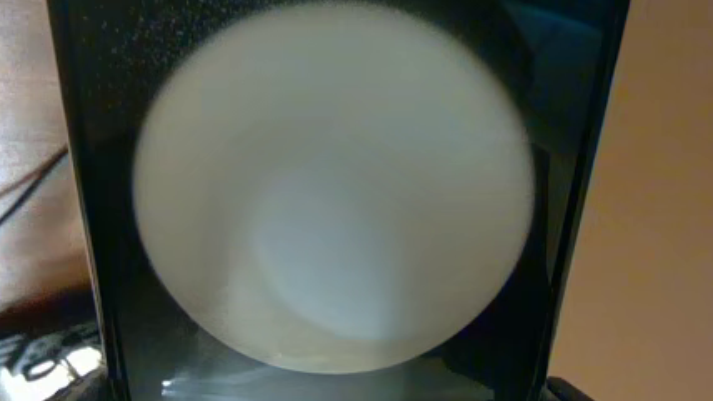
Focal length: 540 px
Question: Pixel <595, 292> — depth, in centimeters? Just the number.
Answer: 76.5

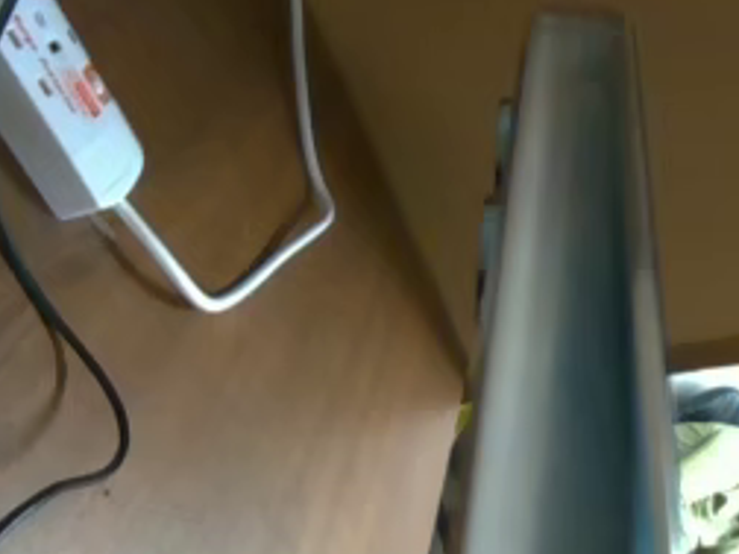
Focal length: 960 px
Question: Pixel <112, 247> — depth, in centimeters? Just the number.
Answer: 53.0

